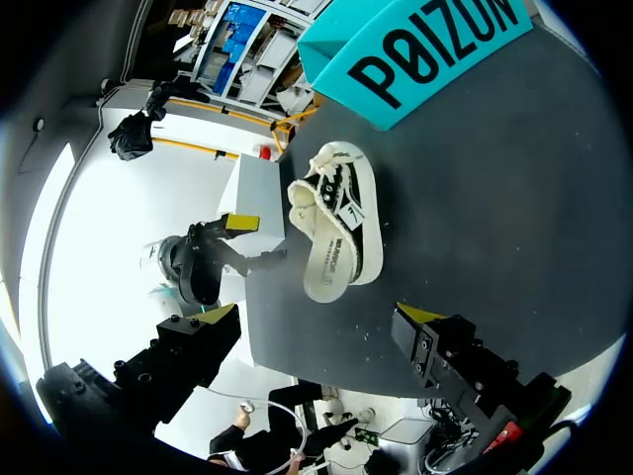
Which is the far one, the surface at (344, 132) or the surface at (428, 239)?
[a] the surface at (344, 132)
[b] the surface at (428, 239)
a
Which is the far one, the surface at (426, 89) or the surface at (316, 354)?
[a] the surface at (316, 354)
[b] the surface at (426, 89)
a
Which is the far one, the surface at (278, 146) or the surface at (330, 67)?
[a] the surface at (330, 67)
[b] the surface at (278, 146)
b
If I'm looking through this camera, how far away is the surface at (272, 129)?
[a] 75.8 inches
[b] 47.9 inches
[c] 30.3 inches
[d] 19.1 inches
a
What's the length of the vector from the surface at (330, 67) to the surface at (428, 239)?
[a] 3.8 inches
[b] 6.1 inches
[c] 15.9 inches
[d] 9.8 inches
d
